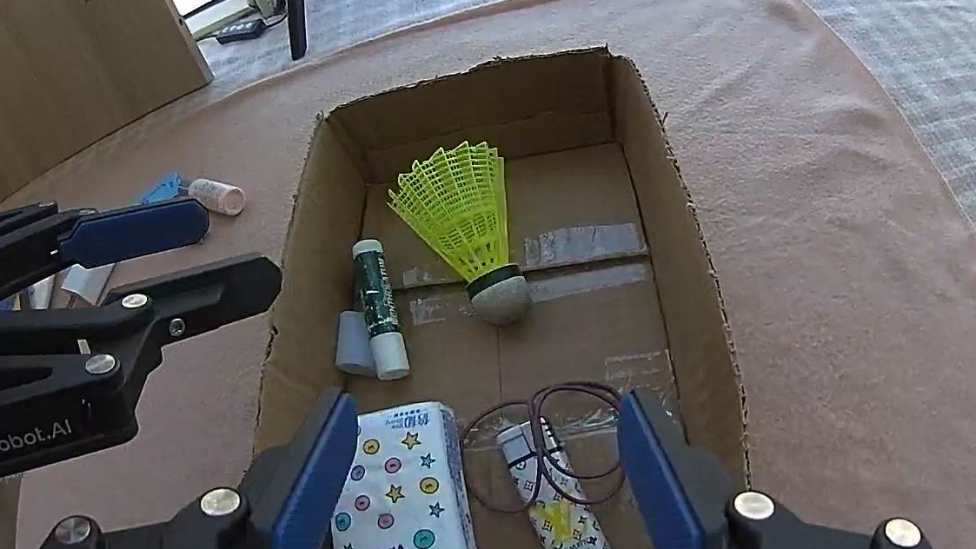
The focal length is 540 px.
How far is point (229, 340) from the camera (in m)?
0.30
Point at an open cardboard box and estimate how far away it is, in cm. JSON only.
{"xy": [707, 282], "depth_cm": 18.0}
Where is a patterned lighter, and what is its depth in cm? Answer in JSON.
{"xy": [574, 545], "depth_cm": 18.0}
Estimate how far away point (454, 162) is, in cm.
24.7
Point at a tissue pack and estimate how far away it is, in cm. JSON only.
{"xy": [405, 514], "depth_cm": 18.5}
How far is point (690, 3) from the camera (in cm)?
36.6
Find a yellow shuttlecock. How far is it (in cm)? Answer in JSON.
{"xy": [469, 223], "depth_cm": 24.6}
